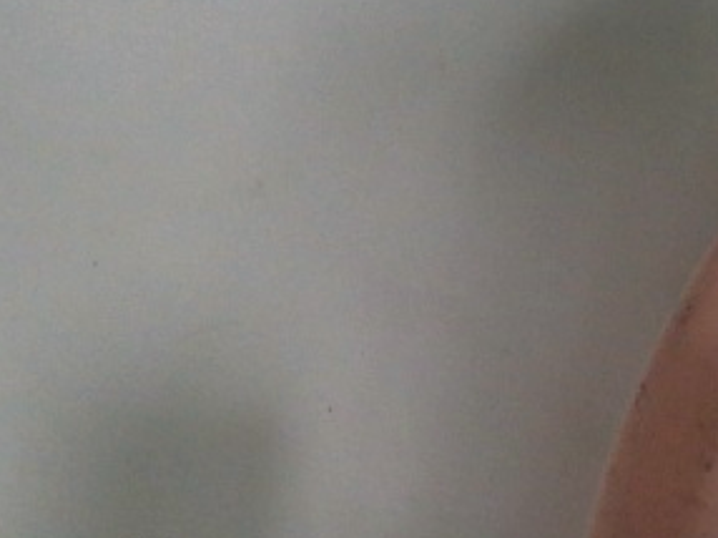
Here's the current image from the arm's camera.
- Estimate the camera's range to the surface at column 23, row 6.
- approx. 16.5 cm
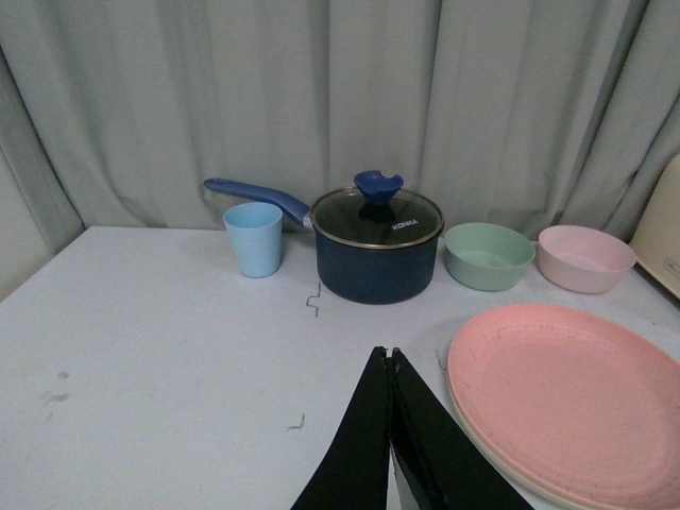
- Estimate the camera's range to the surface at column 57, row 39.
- approx. 51.5 cm
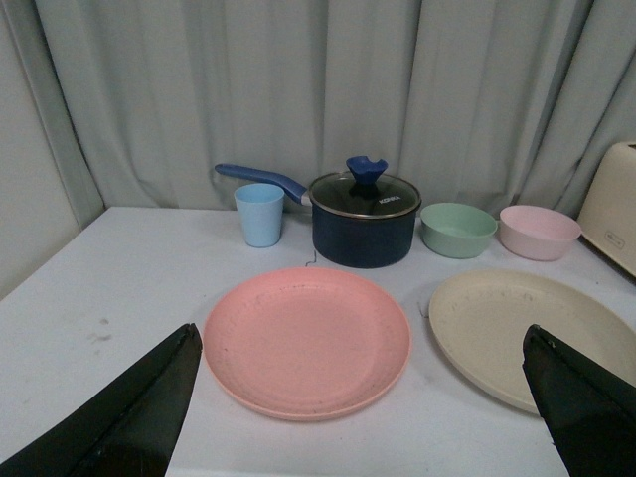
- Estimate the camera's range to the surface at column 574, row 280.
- approx. 57.4 cm
